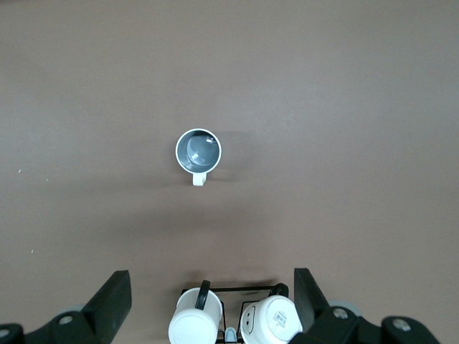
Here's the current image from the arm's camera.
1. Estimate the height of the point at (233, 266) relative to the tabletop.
0.0in
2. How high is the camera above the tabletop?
23.6in
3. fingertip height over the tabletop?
17.5in
